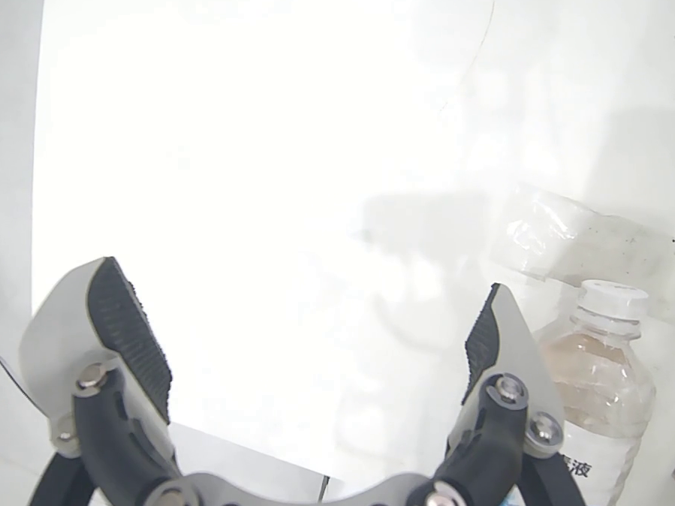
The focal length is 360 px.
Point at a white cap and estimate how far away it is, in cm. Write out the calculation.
Pixel: (624, 302)
Edge pixels: (580, 292), (647, 308)
Span in the image = sqrt((647 - 580)^2 + (308 - 292)^2) = 69 px
True span: about 3.1 cm
Distance = focal length * true span / span in the image = 360 * 3.1 / 69 = 16.2 cm
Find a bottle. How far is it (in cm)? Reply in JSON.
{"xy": [607, 390], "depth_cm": 16.4}
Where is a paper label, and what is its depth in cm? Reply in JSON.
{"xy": [594, 456], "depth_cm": 16.2}
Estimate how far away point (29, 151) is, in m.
0.955
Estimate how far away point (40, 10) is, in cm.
87.3
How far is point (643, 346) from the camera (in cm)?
20.7
